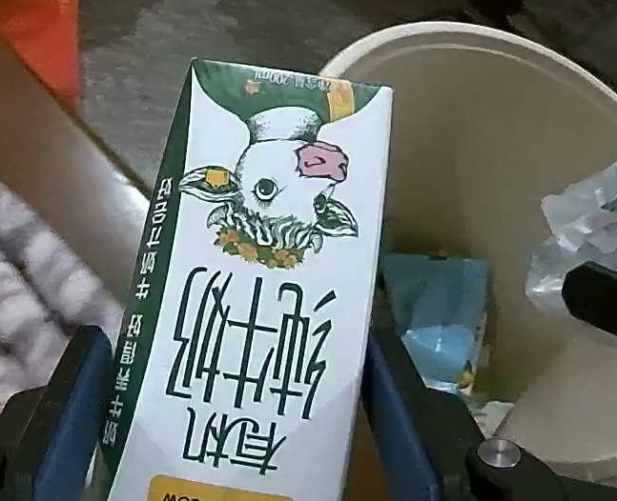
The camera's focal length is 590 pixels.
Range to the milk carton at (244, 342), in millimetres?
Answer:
108 millimetres
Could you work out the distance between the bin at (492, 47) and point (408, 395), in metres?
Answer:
0.30 metres
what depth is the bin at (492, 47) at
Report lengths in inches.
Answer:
13 inches
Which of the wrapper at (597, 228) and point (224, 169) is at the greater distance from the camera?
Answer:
the wrapper at (597, 228)
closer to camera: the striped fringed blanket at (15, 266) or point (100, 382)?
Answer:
point (100, 382)
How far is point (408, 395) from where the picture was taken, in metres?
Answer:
0.10 metres
